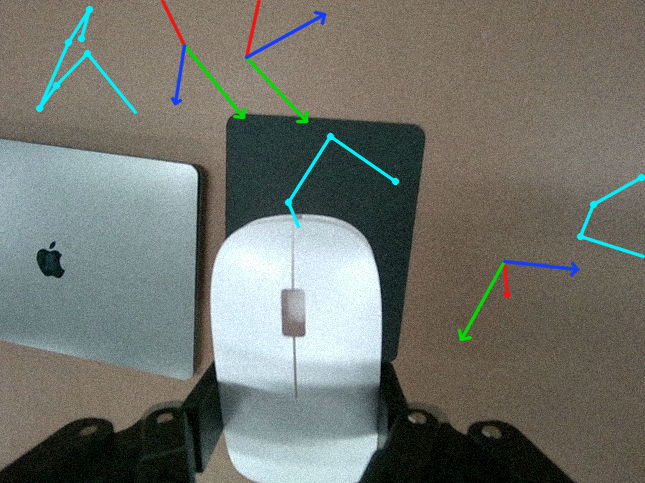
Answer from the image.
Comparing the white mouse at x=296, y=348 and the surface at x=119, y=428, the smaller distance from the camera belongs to the white mouse at x=296, y=348.
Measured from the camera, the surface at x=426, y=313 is 33.9 centimeters away.
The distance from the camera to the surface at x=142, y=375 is 40.3 centimeters.
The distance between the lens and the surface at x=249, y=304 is 12.9 centimeters.
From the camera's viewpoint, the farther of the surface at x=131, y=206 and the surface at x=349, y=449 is the surface at x=131, y=206.
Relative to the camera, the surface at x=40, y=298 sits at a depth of 38.9 centimeters.
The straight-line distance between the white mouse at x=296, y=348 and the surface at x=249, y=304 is 2.2 centimeters.
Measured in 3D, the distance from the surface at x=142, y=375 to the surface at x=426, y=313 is 29.6 centimeters.
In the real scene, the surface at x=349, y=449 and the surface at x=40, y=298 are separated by 38.4 centimeters, point to point.
